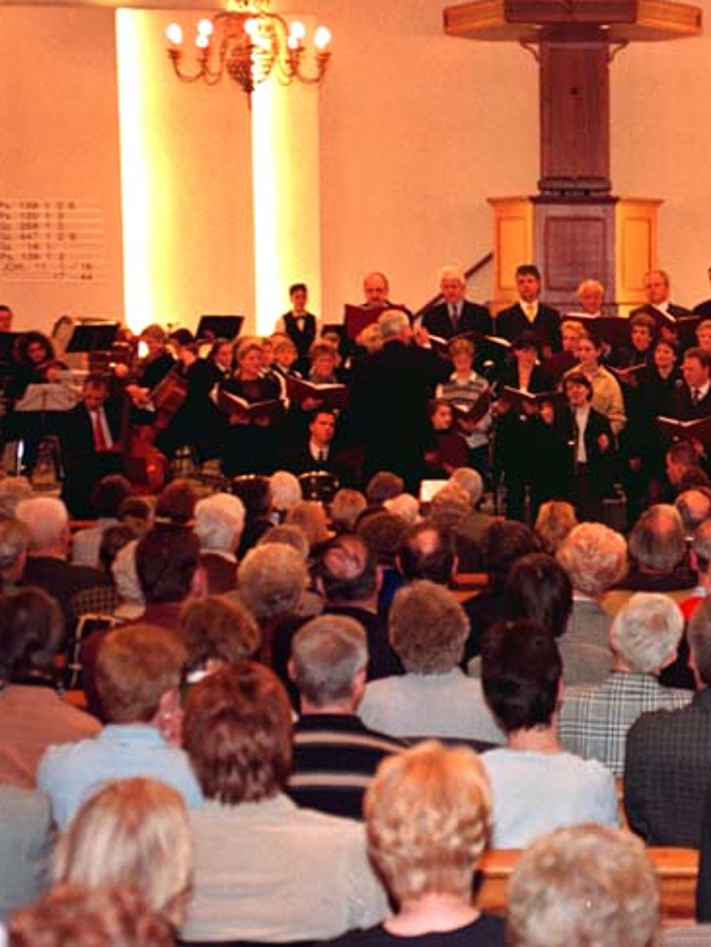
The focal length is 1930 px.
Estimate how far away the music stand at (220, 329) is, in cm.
1477.3
